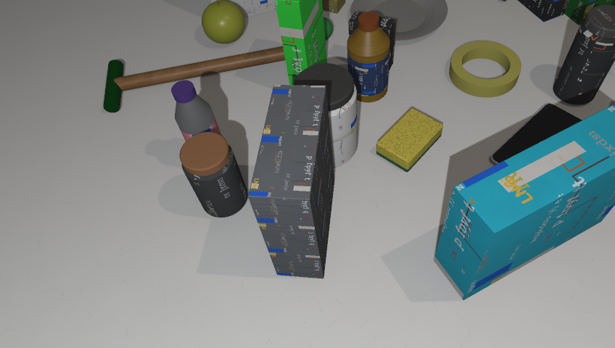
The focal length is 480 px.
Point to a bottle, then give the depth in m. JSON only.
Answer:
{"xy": [369, 58], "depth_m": 0.714}

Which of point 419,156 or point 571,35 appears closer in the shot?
point 419,156

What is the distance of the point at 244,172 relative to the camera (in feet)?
2.407

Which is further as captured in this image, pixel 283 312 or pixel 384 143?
pixel 384 143

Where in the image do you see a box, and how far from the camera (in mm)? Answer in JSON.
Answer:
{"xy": [295, 180], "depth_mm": 477}

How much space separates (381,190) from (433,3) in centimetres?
42.8

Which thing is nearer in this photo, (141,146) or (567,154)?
(567,154)

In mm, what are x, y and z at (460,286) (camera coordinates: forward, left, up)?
(575, -184, -135)

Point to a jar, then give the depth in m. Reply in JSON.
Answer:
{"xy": [214, 174], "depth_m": 0.607}

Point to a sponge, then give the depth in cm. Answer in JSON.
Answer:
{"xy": [409, 139], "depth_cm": 70.4}

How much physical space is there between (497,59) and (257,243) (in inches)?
20.11

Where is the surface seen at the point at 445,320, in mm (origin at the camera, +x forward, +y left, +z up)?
(575, -166, -176)

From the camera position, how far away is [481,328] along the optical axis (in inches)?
22.24

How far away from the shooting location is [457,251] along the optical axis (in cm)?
53.9

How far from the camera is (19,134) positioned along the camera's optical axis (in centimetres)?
82.9

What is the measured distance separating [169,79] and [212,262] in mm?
372

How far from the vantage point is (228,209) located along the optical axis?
0.670 m

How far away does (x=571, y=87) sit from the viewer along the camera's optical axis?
71.8cm

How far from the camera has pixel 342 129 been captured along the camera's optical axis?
0.654 metres

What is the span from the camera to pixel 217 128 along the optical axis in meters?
0.693

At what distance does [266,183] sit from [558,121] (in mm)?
492
